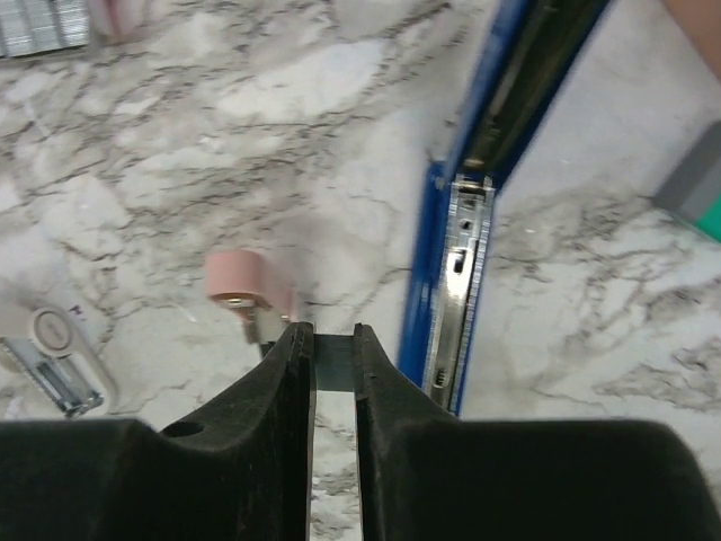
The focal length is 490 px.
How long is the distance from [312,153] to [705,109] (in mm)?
171

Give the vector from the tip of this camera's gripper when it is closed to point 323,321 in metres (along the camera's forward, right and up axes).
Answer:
(0.098, -0.011, -0.006)

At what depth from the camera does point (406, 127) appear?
0.217 meters

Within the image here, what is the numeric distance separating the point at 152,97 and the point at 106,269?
3.47 inches

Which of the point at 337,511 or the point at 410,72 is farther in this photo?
the point at 337,511

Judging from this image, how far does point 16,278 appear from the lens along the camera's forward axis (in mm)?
244

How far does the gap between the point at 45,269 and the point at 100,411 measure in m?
0.084

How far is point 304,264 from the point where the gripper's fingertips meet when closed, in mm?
93

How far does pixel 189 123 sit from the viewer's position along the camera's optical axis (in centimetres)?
21.8

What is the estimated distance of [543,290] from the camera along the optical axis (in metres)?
0.238

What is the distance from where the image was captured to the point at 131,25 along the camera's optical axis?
0.206m

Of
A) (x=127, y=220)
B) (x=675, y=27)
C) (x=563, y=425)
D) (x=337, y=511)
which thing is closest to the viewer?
(x=563, y=425)

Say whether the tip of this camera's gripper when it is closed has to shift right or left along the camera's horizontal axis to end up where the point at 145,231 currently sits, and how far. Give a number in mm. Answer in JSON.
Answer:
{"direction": "left", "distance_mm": 96}

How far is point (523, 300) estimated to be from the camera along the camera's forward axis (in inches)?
9.46

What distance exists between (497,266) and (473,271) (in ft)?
0.113

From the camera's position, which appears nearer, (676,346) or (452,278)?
(452,278)

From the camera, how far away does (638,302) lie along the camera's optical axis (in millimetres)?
239

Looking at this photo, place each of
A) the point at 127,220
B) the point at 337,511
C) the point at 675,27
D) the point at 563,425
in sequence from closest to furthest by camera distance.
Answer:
the point at 563,425 < the point at 675,27 < the point at 127,220 < the point at 337,511

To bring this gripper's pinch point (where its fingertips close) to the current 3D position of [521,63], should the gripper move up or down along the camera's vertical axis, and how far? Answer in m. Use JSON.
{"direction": "up", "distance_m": 0.076}

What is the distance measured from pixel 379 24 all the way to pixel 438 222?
0.284 feet

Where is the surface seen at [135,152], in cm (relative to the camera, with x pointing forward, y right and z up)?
(22.3, -10.4, 5.4)

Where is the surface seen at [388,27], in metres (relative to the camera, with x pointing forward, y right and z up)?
(0.204, 0.012, 0.101)

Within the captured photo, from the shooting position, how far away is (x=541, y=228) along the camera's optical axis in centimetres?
22.9

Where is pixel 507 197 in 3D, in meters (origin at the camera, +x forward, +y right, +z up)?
(0.225, 0.067, 0.033)

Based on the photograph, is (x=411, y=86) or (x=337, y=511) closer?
(x=411, y=86)

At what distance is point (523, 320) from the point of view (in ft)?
0.800
